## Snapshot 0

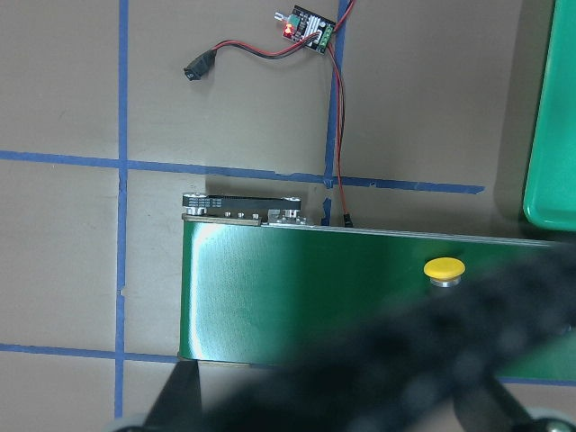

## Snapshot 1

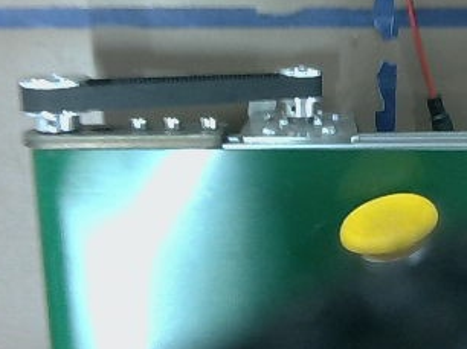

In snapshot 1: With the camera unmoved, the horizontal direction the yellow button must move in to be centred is left.
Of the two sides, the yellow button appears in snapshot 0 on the right.
